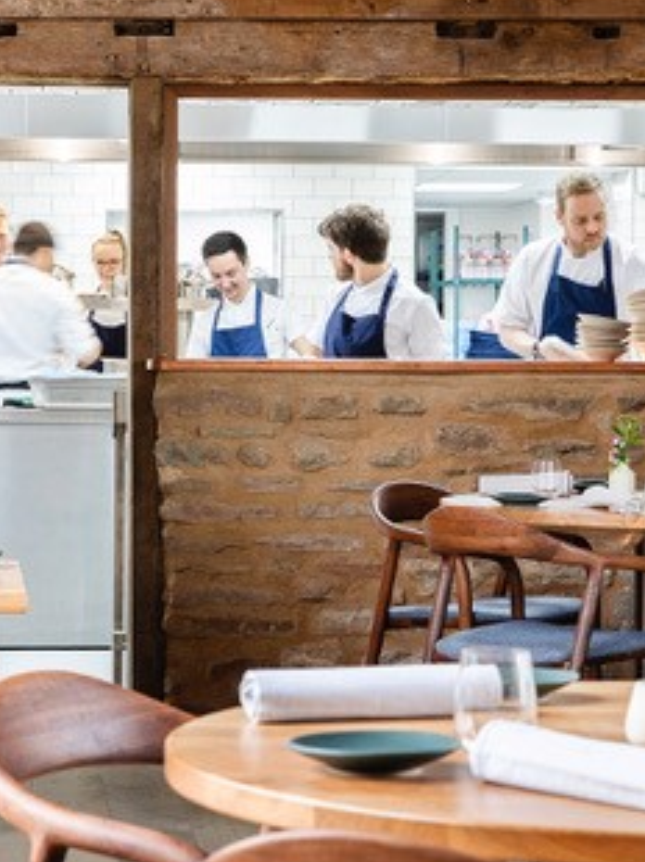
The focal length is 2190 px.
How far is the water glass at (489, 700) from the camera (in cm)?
238.9
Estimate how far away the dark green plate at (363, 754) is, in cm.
232.0
